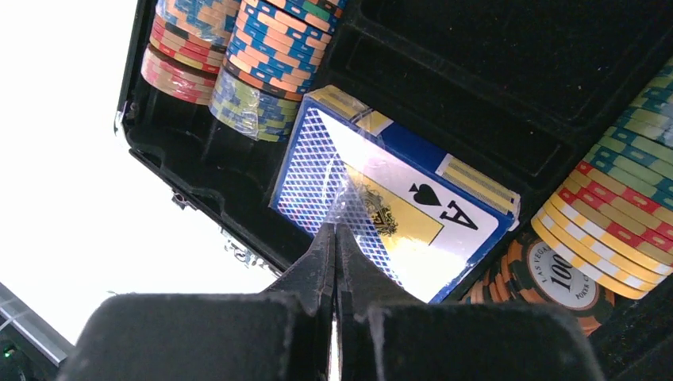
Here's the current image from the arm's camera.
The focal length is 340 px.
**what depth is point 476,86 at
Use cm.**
13.0 cm

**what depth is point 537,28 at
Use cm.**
12.7 cm

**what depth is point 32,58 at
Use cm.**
26.7 cm

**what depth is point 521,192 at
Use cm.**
12.7 cm

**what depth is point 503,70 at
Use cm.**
13.4 cm

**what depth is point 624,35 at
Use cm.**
11.8 cm

